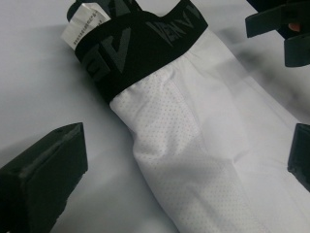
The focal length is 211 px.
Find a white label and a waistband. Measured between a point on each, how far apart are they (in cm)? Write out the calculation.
White label: pixel (82, 21), depth ≈ 11.6 cm
Waistband: pixel (139, 44), depth ≈ 11.9 cm
Gap in the image plane ≈ 3.3 cm
Depth gap = 11.9 - 11.6 = 0.3 cm
Total distance = sqrt(gap in the image plane^2 + depth gap^2) = sqrt(3.3^2 + 0.3^2) = 3.3 cm
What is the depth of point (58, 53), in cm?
13.8
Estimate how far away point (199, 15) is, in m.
0.207
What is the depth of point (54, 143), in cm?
6.6
